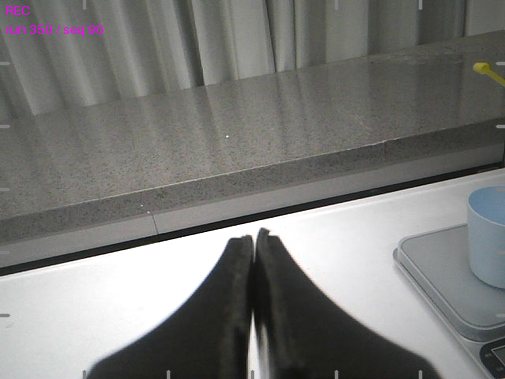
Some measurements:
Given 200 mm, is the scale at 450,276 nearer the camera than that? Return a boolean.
false
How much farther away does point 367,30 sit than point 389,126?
514 mm
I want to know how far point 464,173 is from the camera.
658 mm
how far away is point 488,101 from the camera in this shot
676 mm
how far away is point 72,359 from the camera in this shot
435 mm
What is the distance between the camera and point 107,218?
581 mm
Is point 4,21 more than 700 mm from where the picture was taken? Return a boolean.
true
